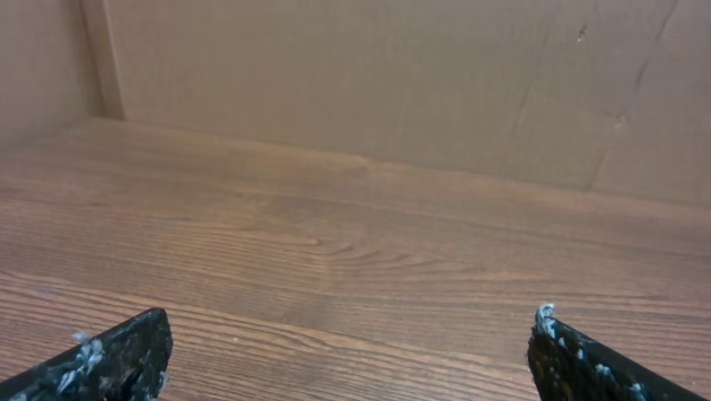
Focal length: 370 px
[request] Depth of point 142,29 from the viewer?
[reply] That's 58.7cm.
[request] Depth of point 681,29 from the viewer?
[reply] That's 48.4cm.
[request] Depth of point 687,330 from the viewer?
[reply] That's 34.2cm.
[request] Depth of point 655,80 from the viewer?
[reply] That's 51.7cm.
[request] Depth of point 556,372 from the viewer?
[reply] That's 8.4cm.
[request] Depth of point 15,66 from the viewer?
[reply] That's 52.9cm.
